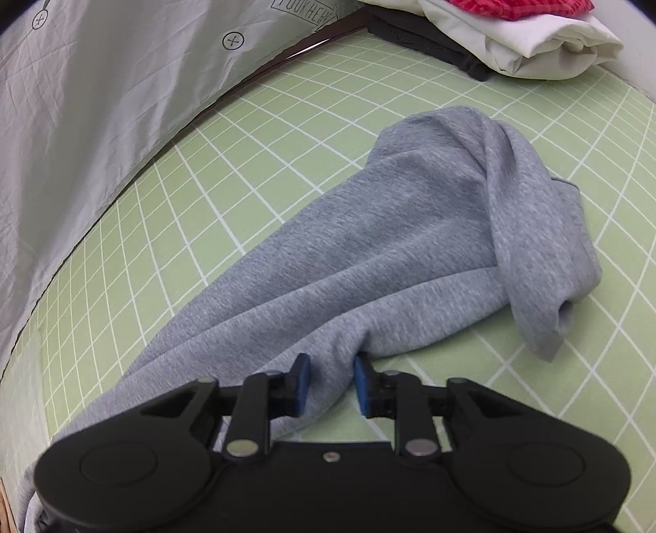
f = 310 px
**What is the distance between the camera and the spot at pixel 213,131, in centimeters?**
Roughly 34.0 cm from the viewpoint.

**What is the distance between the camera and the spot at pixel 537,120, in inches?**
About 8.6 in from the camera.

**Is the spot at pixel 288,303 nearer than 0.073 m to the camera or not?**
No

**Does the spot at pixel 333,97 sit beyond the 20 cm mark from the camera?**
Yes

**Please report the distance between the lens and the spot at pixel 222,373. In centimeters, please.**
Somewhere near 15.5 cm.

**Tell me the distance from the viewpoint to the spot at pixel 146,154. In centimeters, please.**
Roughly 34.0 cm.

